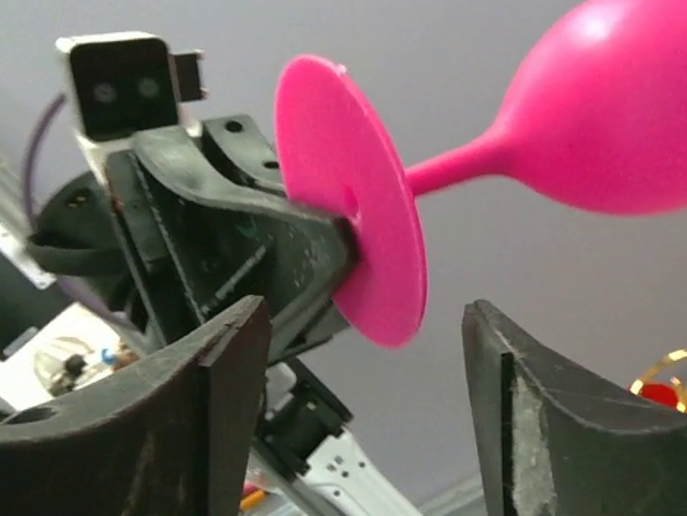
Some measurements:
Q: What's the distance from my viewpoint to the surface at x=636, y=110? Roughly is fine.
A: 0.15 m
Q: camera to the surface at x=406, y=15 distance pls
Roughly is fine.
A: 0.58 m
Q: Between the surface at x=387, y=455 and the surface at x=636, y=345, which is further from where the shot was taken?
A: the surface at x=387, y=455
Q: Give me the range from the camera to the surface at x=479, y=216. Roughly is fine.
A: 0.66 m
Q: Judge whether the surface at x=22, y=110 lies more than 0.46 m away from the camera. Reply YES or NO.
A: YES
